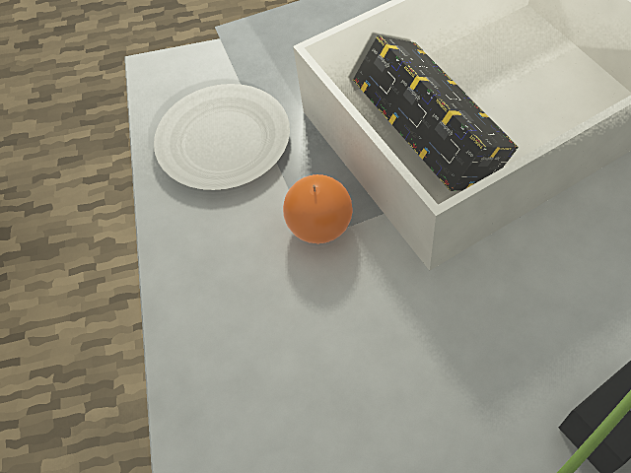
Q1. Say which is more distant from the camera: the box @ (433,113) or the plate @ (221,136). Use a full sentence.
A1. Between the box @ (433,113) and the plate @ (221,136), the greater distance from the camera belongs to the plate.

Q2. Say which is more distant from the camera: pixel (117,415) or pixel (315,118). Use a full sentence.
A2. Between pixel (117,415) and pixel (315,118), the greater distance from the camera belongs to pixel (117,415).

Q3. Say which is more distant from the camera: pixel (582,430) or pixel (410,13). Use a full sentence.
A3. Between pixel (582,430) and pixel (410,13), the greater distance from the camera belongs to pixel (410,13).

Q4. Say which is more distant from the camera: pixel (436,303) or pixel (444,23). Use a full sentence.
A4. Between pixel (436,303) and pixel (444,23), the greater distance from the camera belongs to pixel (444,23).

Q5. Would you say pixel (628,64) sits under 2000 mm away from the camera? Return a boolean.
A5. True

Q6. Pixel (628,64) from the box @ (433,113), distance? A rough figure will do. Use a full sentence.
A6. The segment joining pixel (628,64) and the box @ (433,113) has a length of 301 mm.

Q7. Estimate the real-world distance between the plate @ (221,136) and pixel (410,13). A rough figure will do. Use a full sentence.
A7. The actual distance between the plate @ (221,136) and pixel (410,13) is close to 302 mm.

